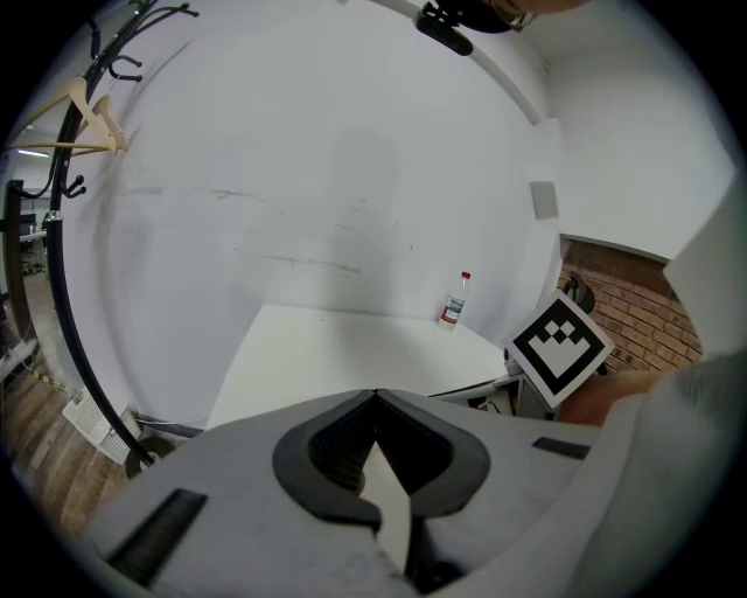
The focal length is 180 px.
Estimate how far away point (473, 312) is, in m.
0.82
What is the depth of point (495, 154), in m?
0.59
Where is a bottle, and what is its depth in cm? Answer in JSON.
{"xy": [455, 304], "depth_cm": 60.8}
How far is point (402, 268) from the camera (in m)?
0.60
